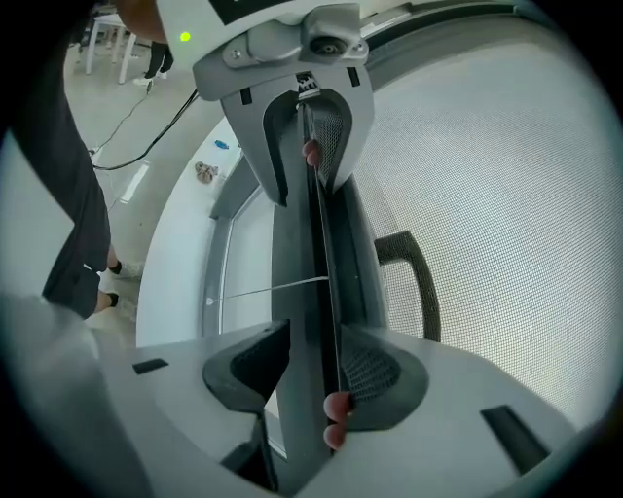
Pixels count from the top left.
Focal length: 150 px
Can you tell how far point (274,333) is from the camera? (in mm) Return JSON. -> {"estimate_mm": 88}
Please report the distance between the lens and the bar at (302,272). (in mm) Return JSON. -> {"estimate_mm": 136}
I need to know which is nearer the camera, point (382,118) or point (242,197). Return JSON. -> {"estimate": "point (382,118)"}
